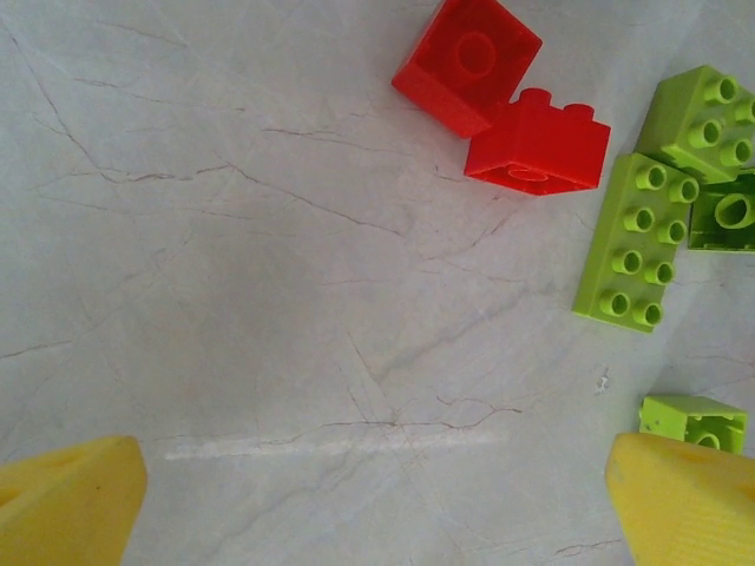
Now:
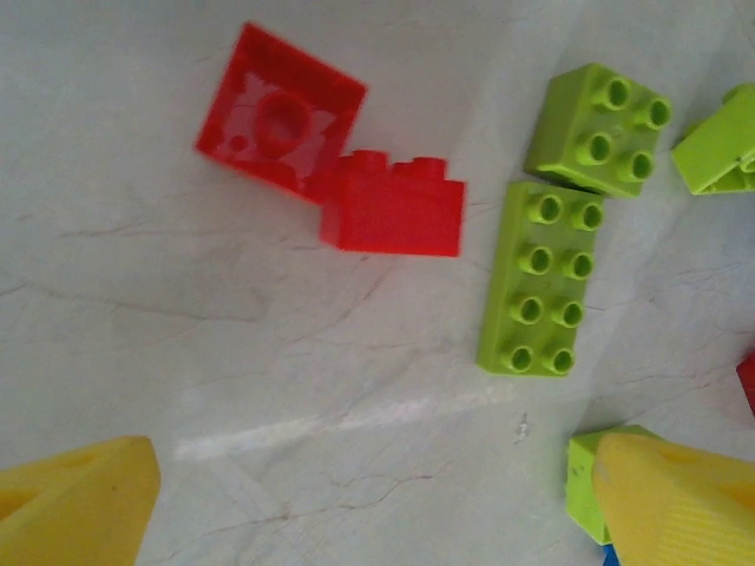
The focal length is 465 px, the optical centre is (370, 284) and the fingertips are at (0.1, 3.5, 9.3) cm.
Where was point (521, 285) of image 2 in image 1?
[623, 242]
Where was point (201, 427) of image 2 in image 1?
[340, 321]
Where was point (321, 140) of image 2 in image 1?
[500, 78]
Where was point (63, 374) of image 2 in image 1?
[241, 249]
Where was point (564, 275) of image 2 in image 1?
[659, 240]
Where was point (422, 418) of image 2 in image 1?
[522, 352]
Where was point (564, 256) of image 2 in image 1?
[661, 223]
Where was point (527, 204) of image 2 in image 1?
[637, 172]
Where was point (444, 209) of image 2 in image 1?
[592, 145]
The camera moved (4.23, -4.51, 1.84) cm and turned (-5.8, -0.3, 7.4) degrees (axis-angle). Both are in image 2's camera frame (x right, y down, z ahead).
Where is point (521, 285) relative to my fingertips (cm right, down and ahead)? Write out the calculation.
In image 1: (623, 242)
Lens distortion: small
With the camera's turn undone = (623, 242) rotated by (5.8, 0.3, -7.4) degrees = (620, 161)
Parallax in y = 161 - 285 = -124 px
Pixels from centre = 161 - 284 = -123 px
Depth = (focal length * move down - pixels from centre * move ahead) / parallax = (465 * (-4.51) - (-123) * 1.84) / (-124) = (-2097.15 - (-226.32)) / (-124) = -1870.83 / (-124) = 15.1 cm
Right of the camera = (x - centre x) * depth / focal length = (521 - 370) * 15.1 / 465 = 4.9 cm
Down from the camera = (y - centre y) * depth / focal length = (285 - 284) * 15.1 / 465 = 0.0 cm
From the fingertips = (right, down, depth) - fingertips = (4.9, 0.0, 15.1) - (0.1, 3.5, 9.3) = (4.8, -3.5, 5.8) cm
Would closing now pinch that exact spot? no
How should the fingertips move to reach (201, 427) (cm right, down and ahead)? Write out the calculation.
In image 1: (340, 321)
Lens distortion: small
With the camera's turn undone = (340, 321) rotated by (5.8, 0.3, -7.4) degrees = (345, 277)
Parallax in y = 277 - 427 = -150 px
Pixels from centre = 277 - 284 = -7 px
Depth = (focal length * move down - pixels from centre * move ahead) / parallax = (465 * (-4.51) - (-7) * 1.84) / (-150) = (-2097.15 - (-12.88)) / (-150) = -2084.27 / (-150) = 13.9 cm
Right of the camera = (x - centre x) * depth / focal length = (201 - 370) * 13.9 / 465 = -5.1 cm
Down from the camera = (y - centre y) * depth / focal length = (427 - 284) * 13.9 / 465 = 4.3 cm
From the fingertips = (right, down, depth) - fingertips = (-5.1, 4.3, 13.9) - (0.1, 3.5, 9.3) = (-5.2, 0.8, 4.6) cm
Would closing now pinch that exact spot? no
